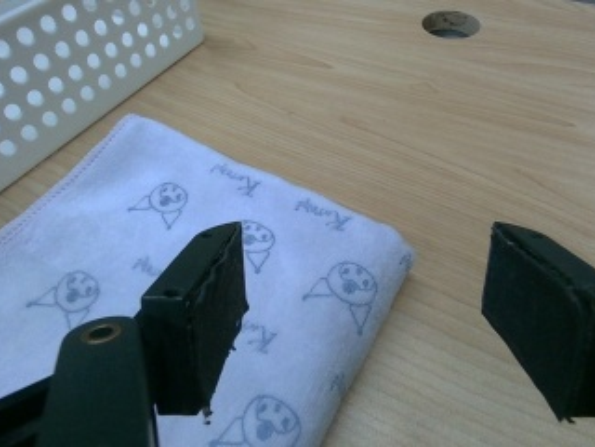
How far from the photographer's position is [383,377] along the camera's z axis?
0.547 feet

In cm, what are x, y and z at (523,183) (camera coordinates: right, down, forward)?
(13.0, -2.3, 22.3)

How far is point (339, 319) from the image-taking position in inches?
6.09

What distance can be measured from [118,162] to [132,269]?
0.214ft

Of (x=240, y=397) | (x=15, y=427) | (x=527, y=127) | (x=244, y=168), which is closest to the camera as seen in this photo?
(x=15, y=427)

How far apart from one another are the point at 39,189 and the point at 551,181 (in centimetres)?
30.6

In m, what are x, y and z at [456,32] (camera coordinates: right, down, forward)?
(0.134, -0.161, 0.329)

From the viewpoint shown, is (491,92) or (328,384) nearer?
(328,384)

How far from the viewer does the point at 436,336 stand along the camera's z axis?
0.573 ft

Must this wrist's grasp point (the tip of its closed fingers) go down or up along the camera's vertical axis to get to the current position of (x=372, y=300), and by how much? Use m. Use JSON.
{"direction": "down", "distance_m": 0.025}

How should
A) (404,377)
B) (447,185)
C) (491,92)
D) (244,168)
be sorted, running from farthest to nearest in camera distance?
(491,92), (447,185), (244,168), (404,377)

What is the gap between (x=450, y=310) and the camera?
18.1cm

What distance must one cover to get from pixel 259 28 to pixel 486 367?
0.324 m

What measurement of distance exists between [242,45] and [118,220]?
0.687 ft

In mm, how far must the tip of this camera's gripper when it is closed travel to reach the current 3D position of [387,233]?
68

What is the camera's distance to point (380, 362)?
171 mm

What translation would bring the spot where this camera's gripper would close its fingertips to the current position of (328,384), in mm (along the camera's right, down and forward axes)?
(-7, 51, 33)

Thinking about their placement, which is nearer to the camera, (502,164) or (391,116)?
(502,164)

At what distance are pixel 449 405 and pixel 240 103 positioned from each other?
233mm

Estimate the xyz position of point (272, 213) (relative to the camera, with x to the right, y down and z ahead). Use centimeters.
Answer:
(-1.1, -0.5, 19.0)

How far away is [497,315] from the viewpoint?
0.293 feet

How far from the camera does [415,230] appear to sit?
0.211m

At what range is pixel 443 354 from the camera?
169 mm

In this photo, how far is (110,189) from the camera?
21.3 cm

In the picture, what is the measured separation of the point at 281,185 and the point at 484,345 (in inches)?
4.63

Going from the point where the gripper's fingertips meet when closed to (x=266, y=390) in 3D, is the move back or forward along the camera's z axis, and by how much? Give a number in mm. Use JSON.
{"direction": "forward", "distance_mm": 31}
